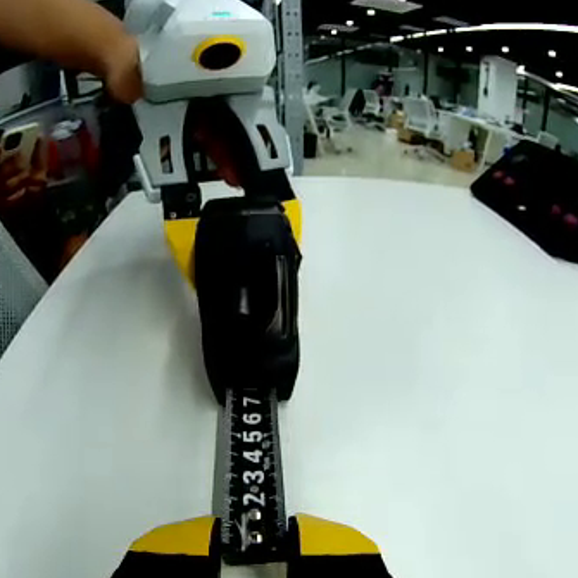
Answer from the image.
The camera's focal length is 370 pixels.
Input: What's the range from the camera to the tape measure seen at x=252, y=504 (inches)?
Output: 4.7
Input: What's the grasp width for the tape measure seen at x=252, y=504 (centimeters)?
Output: 2.3
